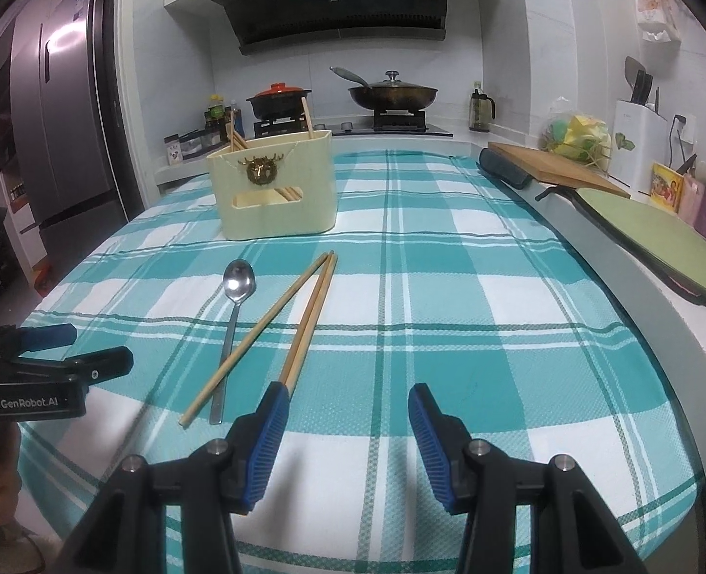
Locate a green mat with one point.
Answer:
(660, 243)

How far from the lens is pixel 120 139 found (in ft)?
2.214

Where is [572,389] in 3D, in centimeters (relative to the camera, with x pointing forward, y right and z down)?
(16.5, 15.9, 7.0)

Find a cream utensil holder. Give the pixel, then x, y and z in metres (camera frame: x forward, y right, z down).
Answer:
(276, 190), at (0.368, -0.098, -0.127)

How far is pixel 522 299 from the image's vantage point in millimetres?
253

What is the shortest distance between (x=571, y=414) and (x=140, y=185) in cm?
115.6

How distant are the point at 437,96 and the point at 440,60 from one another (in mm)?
183

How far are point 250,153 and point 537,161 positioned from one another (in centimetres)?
48.4

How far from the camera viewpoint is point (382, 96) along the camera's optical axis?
839 mm

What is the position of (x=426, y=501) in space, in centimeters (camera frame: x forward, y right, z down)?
(12.2, 3.8, 10.9)

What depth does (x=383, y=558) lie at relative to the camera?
0.097 meters

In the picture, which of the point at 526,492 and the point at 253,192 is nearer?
the point at 526,492

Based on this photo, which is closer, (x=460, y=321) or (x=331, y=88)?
(x=460, y=321)

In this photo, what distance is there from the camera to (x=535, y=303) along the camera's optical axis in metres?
0.248

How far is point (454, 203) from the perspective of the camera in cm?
45.6

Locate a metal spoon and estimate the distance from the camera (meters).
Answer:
(235, 312), 0.262 meters

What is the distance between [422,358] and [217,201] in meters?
0.327

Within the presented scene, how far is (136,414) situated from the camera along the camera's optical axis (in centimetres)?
16.6

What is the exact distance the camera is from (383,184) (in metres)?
0.553

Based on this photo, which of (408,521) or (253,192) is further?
(253,192)

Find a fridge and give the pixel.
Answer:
(59, 116)

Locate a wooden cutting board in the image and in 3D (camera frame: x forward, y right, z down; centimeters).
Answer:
(553, 168), at (41.3, 35.1, -21.6)
